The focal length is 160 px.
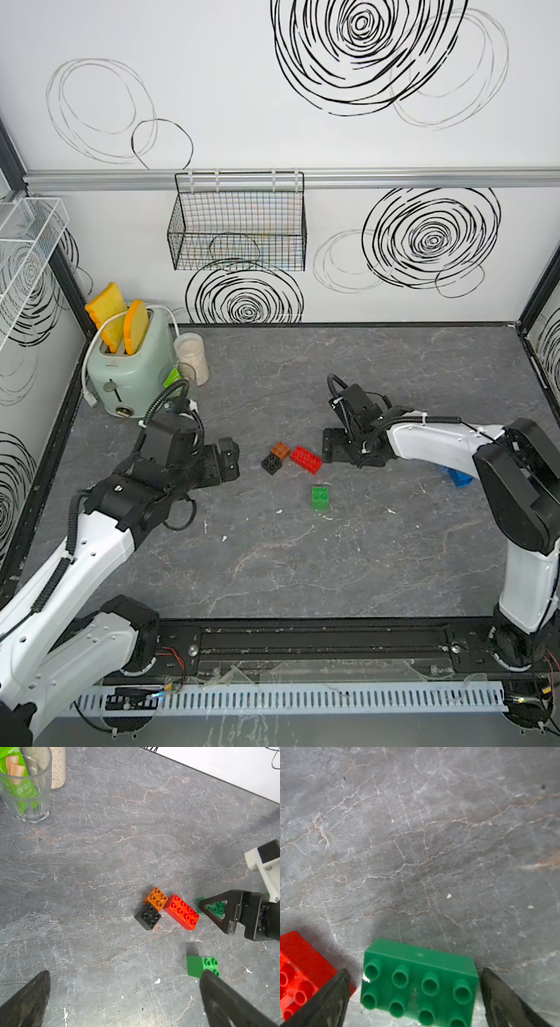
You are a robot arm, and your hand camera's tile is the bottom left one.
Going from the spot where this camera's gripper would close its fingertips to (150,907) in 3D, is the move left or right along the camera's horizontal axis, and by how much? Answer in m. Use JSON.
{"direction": "right", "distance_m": 0.027}

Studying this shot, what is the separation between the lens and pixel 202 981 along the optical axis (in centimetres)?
9.5

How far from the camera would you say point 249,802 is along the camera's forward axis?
57.2 centimetres

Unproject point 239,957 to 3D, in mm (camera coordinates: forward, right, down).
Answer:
(358, 210, 141)

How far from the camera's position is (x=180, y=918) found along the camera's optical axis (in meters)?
0.303

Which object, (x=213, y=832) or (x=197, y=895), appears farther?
(x=213, y=832)

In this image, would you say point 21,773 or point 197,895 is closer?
point 21,773

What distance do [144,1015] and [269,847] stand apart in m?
0.315

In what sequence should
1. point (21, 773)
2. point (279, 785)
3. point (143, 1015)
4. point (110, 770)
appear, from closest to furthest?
1. point (21, 773)
2. point (143, 1015)
3. point (110, 770)
4. point (279, 785)

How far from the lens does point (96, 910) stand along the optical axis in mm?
255

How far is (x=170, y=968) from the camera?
28.3 centimetres

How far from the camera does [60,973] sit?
0.209 metres

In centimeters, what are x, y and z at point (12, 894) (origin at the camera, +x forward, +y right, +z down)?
(20.8, -18.4, 1.1)

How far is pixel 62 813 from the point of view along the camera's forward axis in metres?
0.275

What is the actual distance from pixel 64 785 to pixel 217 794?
439 millimetres

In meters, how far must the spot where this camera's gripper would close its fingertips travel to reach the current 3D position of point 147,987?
0.193

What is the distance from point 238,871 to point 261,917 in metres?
0.223

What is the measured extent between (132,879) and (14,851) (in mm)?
198

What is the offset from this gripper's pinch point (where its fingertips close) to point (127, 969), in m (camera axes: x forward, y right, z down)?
(0.156, -0.011, 0.073)

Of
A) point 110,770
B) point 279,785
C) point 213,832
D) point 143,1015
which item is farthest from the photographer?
point 279,785

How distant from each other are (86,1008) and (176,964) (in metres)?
0.163

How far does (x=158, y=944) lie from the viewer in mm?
287

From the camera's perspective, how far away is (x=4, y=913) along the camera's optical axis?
0.198m

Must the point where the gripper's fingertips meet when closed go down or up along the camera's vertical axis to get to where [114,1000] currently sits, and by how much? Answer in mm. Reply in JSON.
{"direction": "down", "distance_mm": 108}

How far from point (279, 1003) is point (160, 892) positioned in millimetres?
355

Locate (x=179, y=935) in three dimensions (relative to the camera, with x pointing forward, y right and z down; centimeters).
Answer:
(31.0, 7.5, 8.8)

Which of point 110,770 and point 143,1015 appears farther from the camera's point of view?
point 110,770
